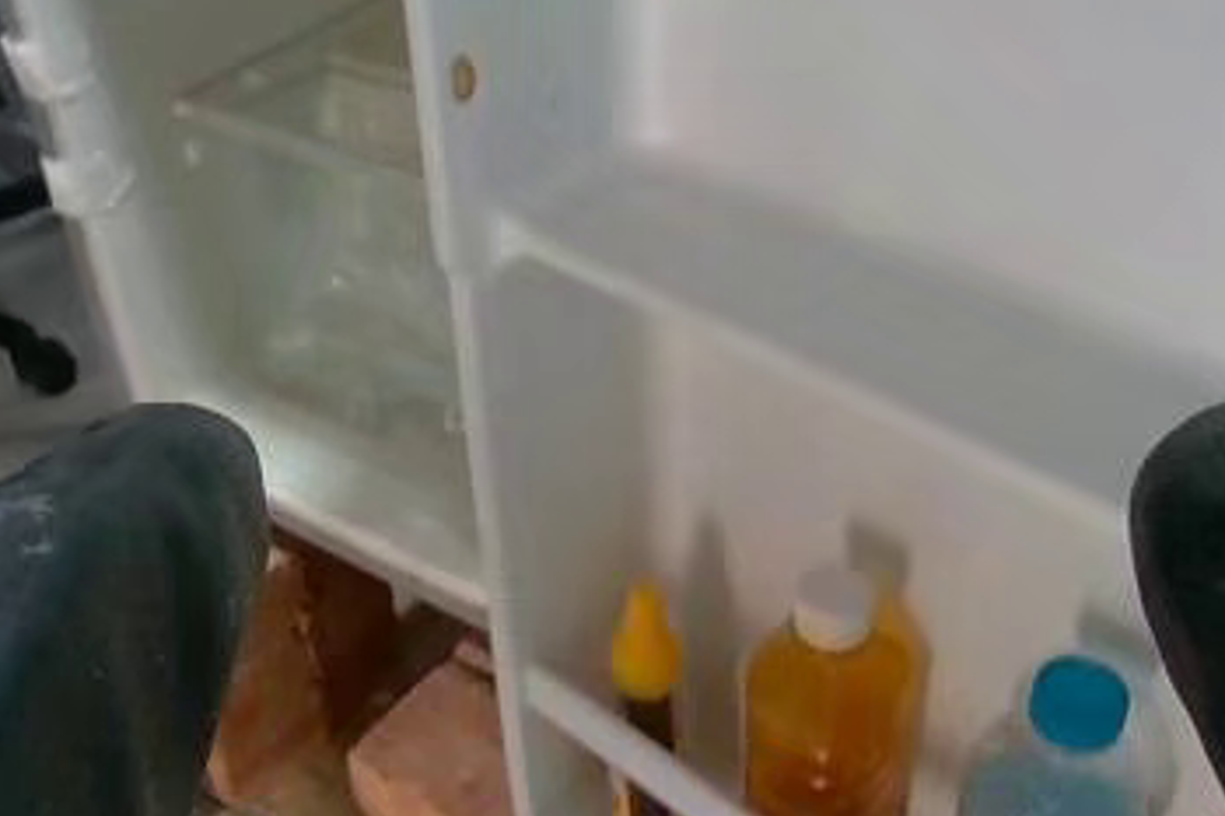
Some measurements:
<question>If this photo is mirrored horizontally, which side of the blue cap at (1079, 705) will the yellow cap at (645, 653) be on, right or left?
1. right 2. left</question>
<answer>1. right</answer>
<question>Pulling the orange juice bottle at (827, 712) to centre it in the picture: is the trailing edge its right or left side?
1. left 2. right</question>
<answer>2. right</answer>
<question>If I tell you to grab whichever is farther left in the image, which do you take, the blue cap at (1079, 705) or the yellow cap at (645, 653)?
1. the blue cap 2. the yellow cap</question>
<answer>2. the yellow cap</answer>
